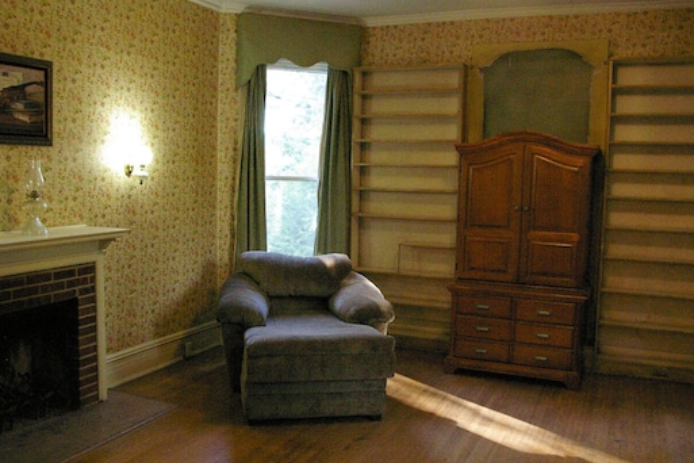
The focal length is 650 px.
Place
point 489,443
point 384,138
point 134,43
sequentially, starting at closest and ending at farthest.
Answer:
point 489,443 < point 134,43 < point 384,138

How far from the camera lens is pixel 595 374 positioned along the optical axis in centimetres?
470

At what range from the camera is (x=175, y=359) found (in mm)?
4662

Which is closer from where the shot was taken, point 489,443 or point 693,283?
point 489,443

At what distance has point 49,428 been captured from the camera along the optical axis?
131 inches

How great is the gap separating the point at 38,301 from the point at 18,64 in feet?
4.05

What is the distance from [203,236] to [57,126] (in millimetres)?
1554

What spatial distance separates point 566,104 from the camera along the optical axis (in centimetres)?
474

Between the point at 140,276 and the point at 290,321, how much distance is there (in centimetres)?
110

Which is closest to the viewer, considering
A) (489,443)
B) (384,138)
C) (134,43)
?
(489,443)

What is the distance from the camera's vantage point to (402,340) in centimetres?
525

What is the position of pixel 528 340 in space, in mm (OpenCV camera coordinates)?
(1205, 725, 4376)

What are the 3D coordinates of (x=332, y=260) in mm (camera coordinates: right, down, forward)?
(-106, 205, 4577)

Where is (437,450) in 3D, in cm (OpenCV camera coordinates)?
(45, 110, 329)

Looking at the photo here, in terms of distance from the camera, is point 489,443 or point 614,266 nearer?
point 489,443

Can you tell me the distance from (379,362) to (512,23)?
2802 millimetres

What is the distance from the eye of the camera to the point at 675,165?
179 inches

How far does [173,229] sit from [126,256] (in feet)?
1.65

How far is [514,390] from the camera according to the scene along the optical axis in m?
4.27

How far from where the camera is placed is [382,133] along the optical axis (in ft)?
17.0

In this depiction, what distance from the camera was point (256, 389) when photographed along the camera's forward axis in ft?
11.4

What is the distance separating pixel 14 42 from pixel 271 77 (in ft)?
6.97

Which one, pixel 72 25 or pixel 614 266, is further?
pixel 614 266
